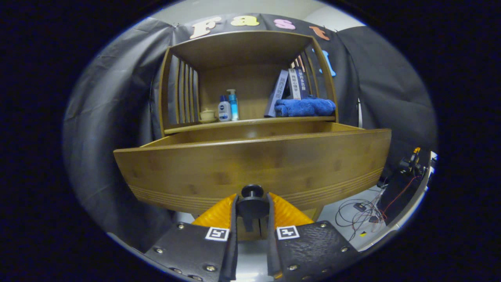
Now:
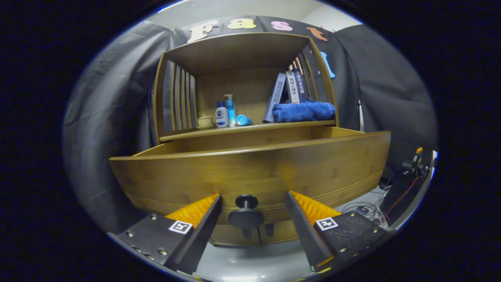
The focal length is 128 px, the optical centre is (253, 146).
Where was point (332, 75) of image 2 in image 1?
[333, 73]
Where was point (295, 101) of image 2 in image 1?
[296, 97]
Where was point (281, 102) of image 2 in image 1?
[283, 97]
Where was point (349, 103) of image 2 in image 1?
[349, 101]
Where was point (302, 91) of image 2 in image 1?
[303, 88]
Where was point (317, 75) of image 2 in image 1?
[318, 73]
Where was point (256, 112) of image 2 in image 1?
[258, 107]
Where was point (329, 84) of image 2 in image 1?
[330, 82]
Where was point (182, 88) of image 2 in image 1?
[186, 82]
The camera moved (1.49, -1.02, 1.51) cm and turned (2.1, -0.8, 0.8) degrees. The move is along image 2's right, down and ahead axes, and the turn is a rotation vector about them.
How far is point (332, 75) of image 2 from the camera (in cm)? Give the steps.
Match in image 1: (333, 73)
Lens distortion: too large to triangulate
Depth ≈ 66.2 cm
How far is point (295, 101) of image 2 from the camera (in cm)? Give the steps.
Match in image 1: (296, 97)
Lens distortion: too large to triangulate
Depth ≈ 47.4 cm
